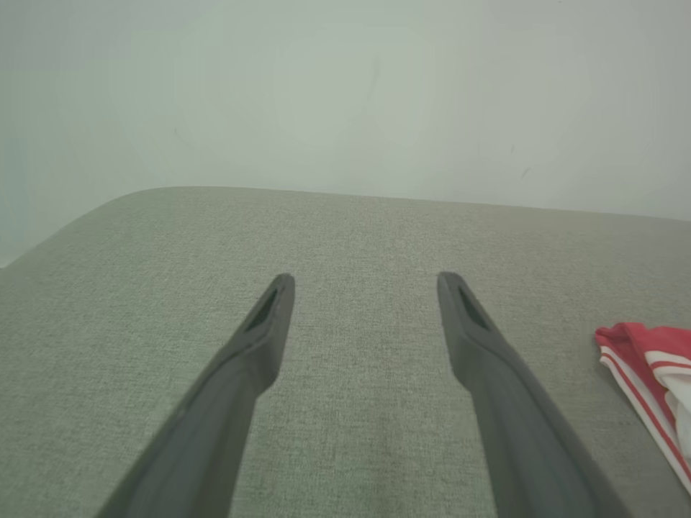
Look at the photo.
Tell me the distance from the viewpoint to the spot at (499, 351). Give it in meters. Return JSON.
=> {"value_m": 0.07}
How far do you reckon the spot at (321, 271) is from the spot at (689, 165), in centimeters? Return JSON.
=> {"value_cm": 68}
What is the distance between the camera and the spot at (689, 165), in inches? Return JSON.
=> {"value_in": 22}
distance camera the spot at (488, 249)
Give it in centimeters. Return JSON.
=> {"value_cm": 32}
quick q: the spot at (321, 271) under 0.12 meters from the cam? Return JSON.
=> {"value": false}
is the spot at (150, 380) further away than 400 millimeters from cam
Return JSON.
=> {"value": false}
